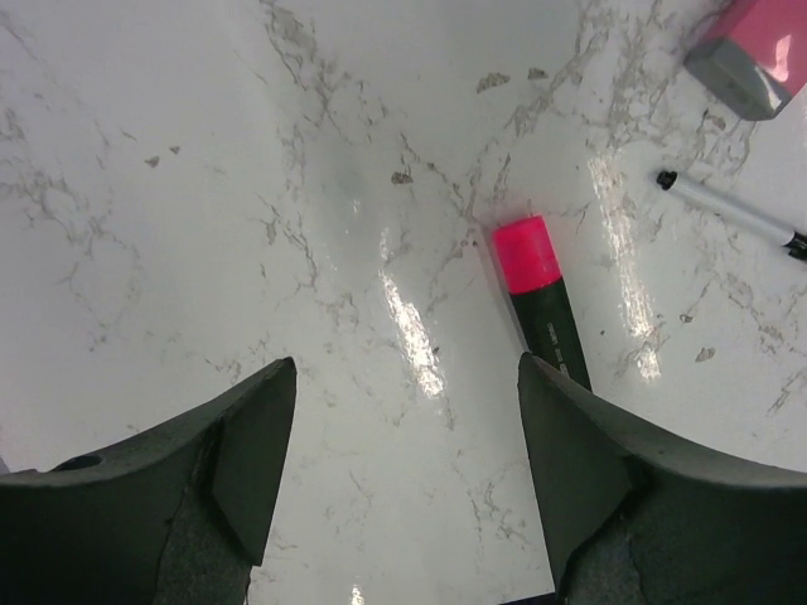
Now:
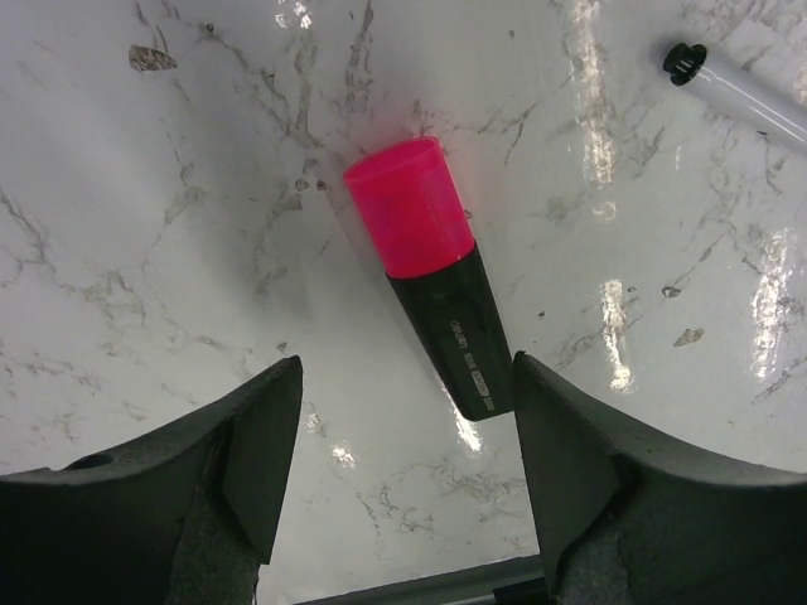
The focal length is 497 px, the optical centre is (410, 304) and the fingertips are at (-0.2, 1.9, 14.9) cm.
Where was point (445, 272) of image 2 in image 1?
[544, 289]
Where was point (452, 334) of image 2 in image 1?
[547, 333]
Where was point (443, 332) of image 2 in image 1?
[542, 331]
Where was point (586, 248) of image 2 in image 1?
[628, 287]
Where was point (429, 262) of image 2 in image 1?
[534, 283]
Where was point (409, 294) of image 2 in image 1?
[521, 305]
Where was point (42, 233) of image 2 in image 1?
[318, 268]
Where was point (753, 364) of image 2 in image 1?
[757, 381]
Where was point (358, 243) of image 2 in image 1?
[490, 279]
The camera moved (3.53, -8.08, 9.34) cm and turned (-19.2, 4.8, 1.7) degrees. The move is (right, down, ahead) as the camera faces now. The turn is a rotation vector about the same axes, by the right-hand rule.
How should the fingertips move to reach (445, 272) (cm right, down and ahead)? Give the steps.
Same point in image 1: (544, 289)
Lens distortion: small
With the camera's turn undone = (544, 289) rotated by (19.2, -4.8, -1.7) degrees = (505, 112)
Disparity in y = 112 - 272 = -160 px
Pixels from centre = 112 - 304 = -192 px
Depth = (focal length * move down - pixels from centre * move ahead) / disparity = (497 * (-8.08) - (-192) * 9.34) / (-160) = (-4015.76 - (-1793.28)) / (-160) = -2222.48 / (-160) = 13.9 cm
Right of the camera = (x - centre x) * depth / focal length = (445 - 410) * 13.9 / 497 = 1.0 cm
Down from the camera = (y - centre y) * depth / focal length = (272 - 304) * 13.9 / 497 = -0.9 cm
From the fingertips = (right, down, depth) - fingertips = (1.0, -0.9, 13.9) - (-0.2, 1.9, 14.9) = (1.2, -2.8, -1.0) cm
If I closed now, would that point be between the fingertips? no
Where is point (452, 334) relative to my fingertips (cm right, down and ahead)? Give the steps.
Same point in image 1: (547, 333)
Lens distortion: small
With the camera's turn undone = (547, 333) rotated by (19.2, -4.8, -1.7) degrees = (505, 160)
Disparity in y = 160 - 334 = -174 px
Pixels from centre = 160 - 304 = -144 px
Depth = (focal length * move down - pixels from centre * move ahead) / disparity = (497 * (-8.08) - (-144) * 9.34) / (-174) = (-4015.76 - (-1344.96)) / (-174) = -2670.8 / (-174) = 15.3 cm
Right of the camera = (x - centre x) * depth / focal length = (452 - 410) * 15.3 / 497 = 1.3 cm
Down from the camera = (y - centre y) * depth / focal length = (334 - 304) * 15.3 / 497 = 0.9 cm
From the fingertips = (right, down, depth) - fingertips = (1.3, 0.9, 15.3) - (-0.2, 1.9, 14.9) = (1.5, -1.0, 0.4) cm
If I closed now, would that point be between the fingertips? maybe
